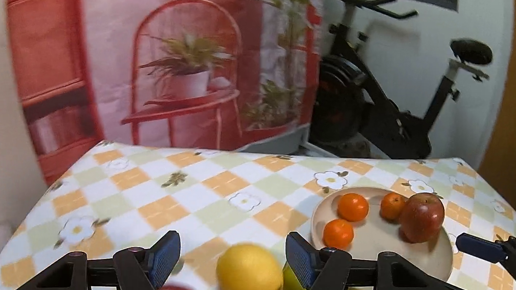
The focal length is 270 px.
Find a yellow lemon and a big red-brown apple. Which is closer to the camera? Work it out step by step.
Yellow lemon: at (250, 273), depth ≈ 22.2 cm
Big red-brown apple: at (422, 217), depth ≈ 26.7 cm
Depths: 22.2 < 26.7
Answer: yellow lemon
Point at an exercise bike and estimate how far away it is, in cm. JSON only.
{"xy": [388, 110], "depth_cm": 95.1}
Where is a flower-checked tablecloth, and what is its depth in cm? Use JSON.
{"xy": [223, 182], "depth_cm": 42.3}
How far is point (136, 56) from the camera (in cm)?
68.9
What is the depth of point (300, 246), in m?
0.124
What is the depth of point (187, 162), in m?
0.477
